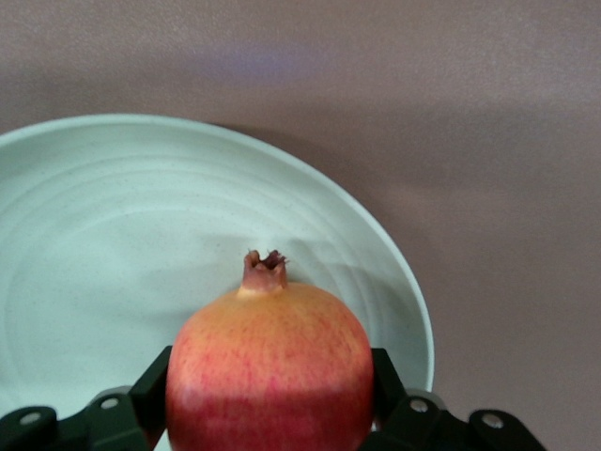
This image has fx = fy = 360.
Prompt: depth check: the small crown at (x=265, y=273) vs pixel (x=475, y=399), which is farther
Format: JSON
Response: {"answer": "pixel (x=475, y=399)"}

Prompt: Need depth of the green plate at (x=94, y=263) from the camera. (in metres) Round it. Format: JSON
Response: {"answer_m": 0.15}

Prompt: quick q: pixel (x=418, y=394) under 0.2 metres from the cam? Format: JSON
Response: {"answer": true}

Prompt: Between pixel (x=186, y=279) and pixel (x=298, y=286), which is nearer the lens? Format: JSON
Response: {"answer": "pixel (x=298, y=286)"}

